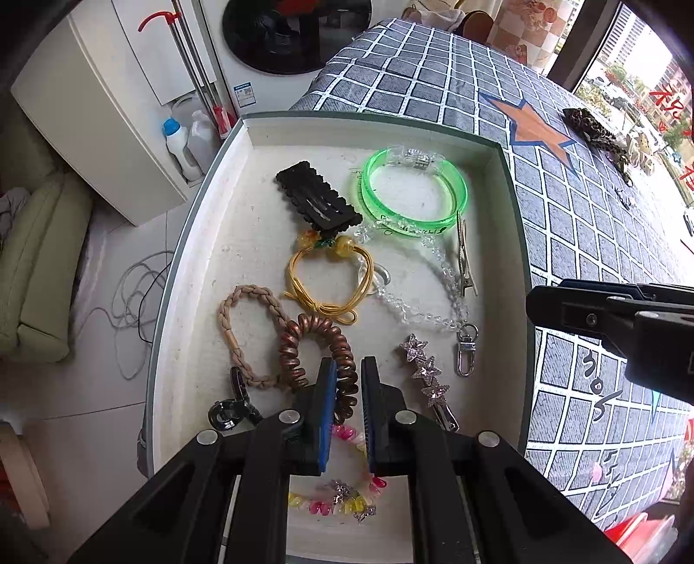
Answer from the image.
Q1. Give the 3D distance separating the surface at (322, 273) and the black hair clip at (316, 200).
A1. My estimate is 5.1 cm.

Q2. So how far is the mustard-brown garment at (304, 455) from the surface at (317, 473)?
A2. I can't see the mustard-brown garment here.

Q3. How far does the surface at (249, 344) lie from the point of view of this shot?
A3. 15.2 cm from the camera.

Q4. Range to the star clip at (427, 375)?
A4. Close to 14.1 cm.

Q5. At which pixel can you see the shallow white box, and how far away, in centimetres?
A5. (243, 242), 17.1 cm

